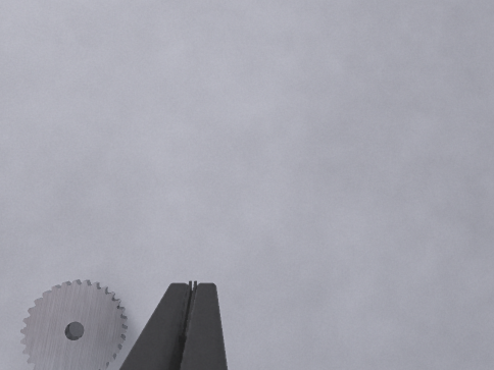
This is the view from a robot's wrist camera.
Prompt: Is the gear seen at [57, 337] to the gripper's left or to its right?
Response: My answer: left.

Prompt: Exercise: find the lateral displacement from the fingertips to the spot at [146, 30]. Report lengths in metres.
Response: It's 0.042 metres to the left.

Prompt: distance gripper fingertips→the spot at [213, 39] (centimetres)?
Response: Distance is 18.0 centimetres.

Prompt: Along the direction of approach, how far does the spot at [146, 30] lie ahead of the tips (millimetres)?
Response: About 156 millimetres, forward only.

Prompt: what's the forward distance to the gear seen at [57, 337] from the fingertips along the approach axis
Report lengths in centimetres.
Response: It's 5.5 centimetres.

